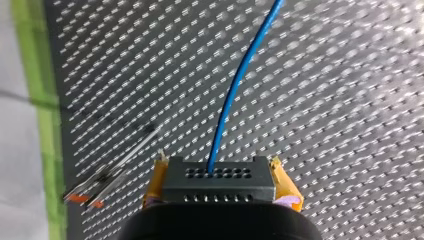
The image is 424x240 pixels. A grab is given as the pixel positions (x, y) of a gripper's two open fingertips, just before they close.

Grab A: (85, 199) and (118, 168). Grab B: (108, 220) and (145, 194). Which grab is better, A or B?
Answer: A

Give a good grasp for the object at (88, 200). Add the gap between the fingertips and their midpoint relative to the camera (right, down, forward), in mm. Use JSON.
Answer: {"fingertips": [[72, 182], [127, 185]], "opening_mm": 64, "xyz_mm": [-113, 55, 299]}

